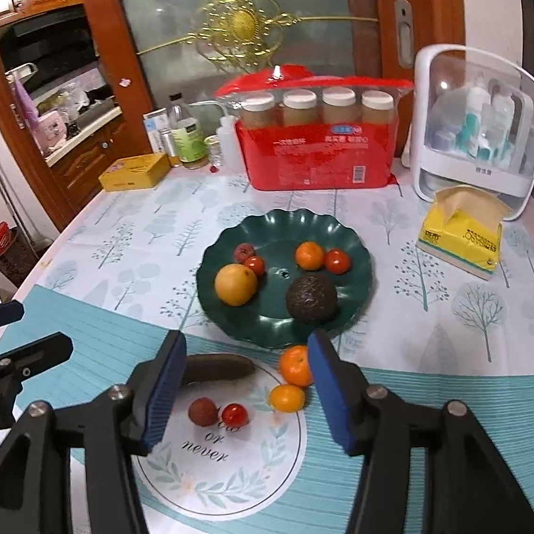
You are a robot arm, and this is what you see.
Q1. Placing ten identical items end to end, which would make the shorter row: ten of the wrinkled brown-red fruit at <202, 411> or the avocado?
A1. the wrinkled brown-red fruit

Q2. When packing a bag, which of the avocado or the wrinkled brown-red fruit at <202, 411> is the less bulky item to fit in?
A2. the wrinkled brown-red fruit

Q3. Sliding the avocado away from the printed white circle? Push it left or right, as the camera sees it?
A3. right

Q4. A curtain drawn across the picture starting from the left side would cover which first, the avocado or the wrinkled brown-red fruit at <202, 411>?
A4. the wrinkled brown-red fruit

